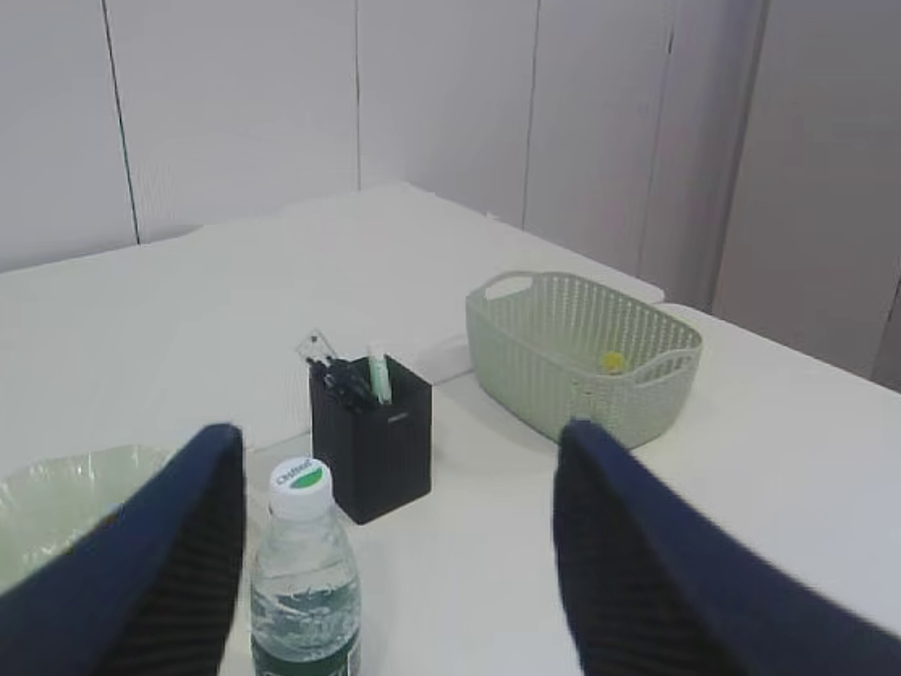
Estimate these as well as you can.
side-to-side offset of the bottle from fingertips left 0.046 metres
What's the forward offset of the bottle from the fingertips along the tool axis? 0.224 metres
